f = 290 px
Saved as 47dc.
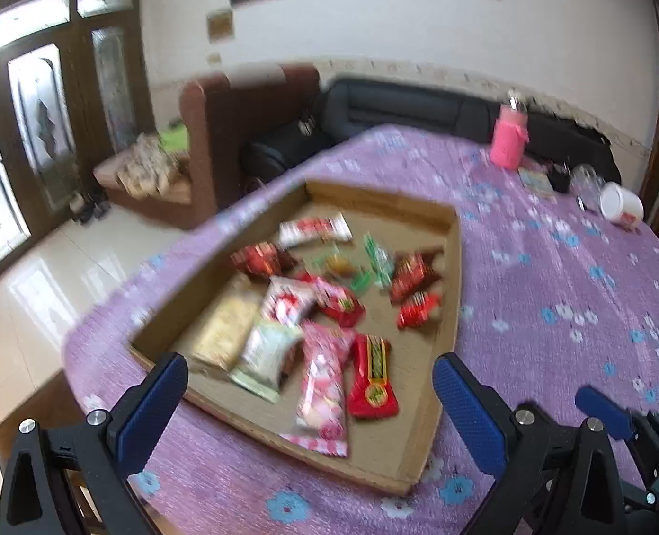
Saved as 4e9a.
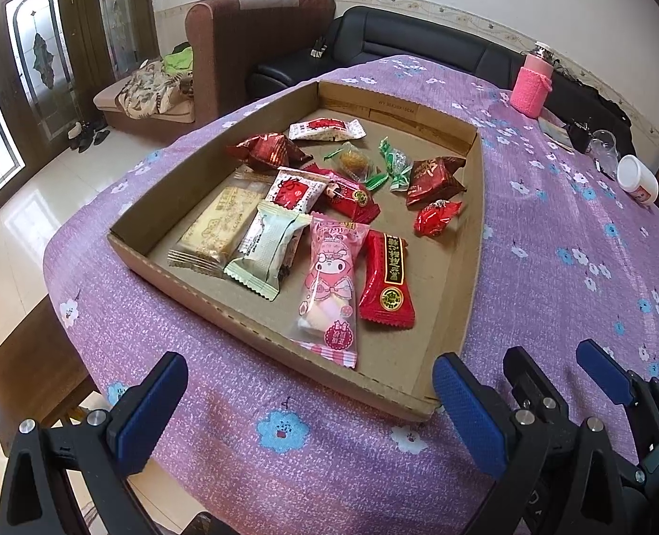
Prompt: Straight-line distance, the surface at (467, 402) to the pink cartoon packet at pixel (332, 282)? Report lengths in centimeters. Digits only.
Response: 9

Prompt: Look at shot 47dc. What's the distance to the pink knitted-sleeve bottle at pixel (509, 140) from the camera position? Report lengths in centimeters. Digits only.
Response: 52

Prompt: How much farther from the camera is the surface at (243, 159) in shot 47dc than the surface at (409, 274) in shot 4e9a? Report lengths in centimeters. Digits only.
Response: 118

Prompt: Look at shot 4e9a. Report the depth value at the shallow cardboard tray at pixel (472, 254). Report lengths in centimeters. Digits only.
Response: 17

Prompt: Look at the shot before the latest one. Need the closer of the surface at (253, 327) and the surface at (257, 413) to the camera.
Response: surface at (257, 413)

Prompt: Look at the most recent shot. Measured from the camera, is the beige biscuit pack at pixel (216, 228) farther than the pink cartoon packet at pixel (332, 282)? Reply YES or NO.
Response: YES.

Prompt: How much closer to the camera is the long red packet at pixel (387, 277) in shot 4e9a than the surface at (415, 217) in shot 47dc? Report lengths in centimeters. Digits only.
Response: 19

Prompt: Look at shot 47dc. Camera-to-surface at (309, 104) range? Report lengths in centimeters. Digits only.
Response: 162

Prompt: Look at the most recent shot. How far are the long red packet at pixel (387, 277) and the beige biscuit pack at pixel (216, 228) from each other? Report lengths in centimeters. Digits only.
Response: 11

